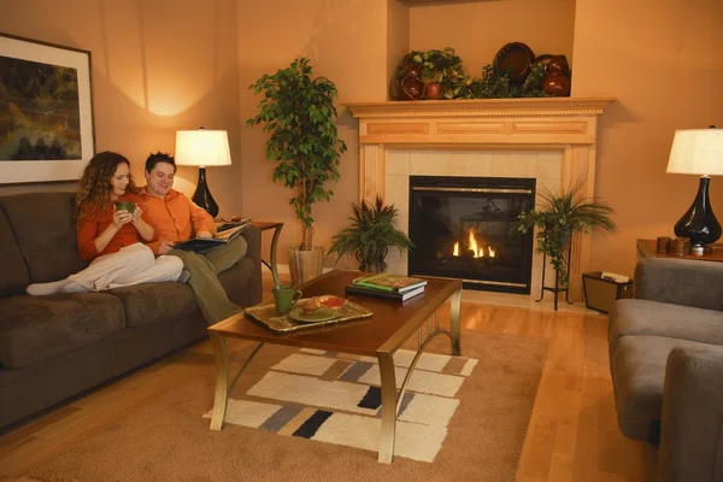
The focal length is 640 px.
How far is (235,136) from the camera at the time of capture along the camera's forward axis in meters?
5.40

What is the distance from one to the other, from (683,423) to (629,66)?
3.20m

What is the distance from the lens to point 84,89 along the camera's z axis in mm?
3742

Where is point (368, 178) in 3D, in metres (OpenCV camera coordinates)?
(0.05, -0.49, 5.04)

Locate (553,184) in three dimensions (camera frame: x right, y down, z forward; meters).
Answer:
(1.37, -0.40, 4.57)

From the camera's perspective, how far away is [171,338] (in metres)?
3.25

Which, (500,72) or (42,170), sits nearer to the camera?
(42,170)

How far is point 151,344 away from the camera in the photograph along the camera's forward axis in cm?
311

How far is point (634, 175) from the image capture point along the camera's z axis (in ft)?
14.3

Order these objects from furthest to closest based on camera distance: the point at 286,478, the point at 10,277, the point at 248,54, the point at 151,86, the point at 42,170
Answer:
the point at 248,54, the point at 151,86, the point at 42,170, the point at 10,277, the point at 286,478

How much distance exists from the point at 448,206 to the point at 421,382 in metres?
2.22

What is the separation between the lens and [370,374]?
309 centimetres

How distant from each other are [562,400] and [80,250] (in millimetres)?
2433

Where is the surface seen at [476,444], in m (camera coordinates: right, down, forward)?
(0.43, 0.76, 2.39)

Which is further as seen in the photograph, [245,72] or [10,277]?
[245,72]

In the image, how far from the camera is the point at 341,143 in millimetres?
5086

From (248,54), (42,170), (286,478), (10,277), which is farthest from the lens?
(248,54)

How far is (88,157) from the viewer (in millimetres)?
3781

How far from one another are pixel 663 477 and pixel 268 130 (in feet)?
12.7

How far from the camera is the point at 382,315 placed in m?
2.63

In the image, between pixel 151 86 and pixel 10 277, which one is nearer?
pixel 10 277

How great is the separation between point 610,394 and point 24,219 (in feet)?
9.38

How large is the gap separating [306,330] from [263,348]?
44.9 inches
